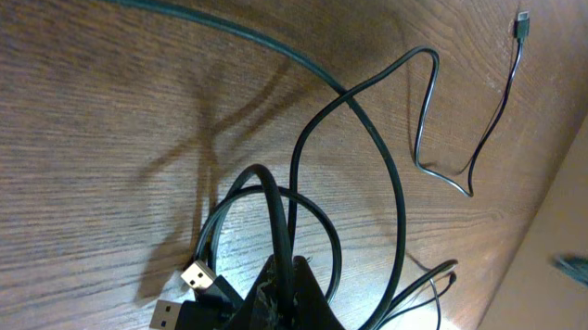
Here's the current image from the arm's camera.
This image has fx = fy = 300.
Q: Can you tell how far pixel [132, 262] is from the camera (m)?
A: 0.125
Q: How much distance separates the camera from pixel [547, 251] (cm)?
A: 73.7
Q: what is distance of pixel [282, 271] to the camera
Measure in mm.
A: 77
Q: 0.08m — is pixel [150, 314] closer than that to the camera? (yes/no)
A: no
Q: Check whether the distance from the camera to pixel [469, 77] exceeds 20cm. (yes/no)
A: yes
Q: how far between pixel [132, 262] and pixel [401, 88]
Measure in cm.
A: 18.4
